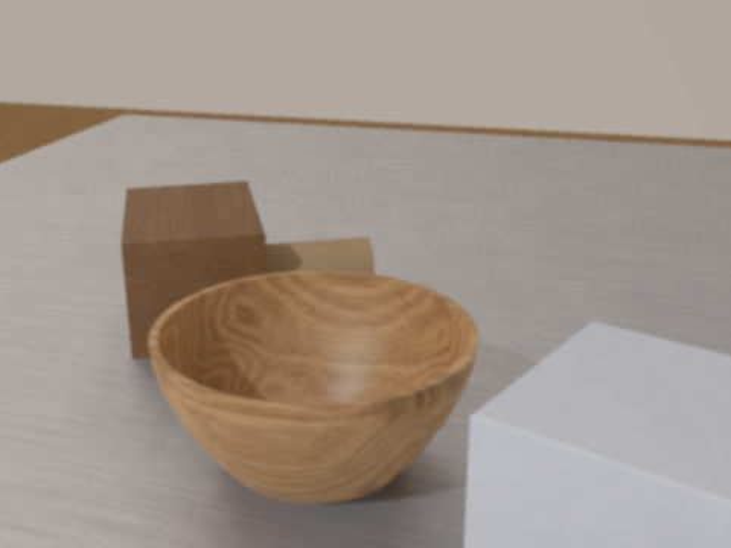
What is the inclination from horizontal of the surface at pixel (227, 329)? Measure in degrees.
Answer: 69
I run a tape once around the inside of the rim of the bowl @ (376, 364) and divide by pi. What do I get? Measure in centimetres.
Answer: 9.4
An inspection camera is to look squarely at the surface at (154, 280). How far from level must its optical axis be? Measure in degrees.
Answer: 0
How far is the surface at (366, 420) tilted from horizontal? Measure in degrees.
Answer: 80
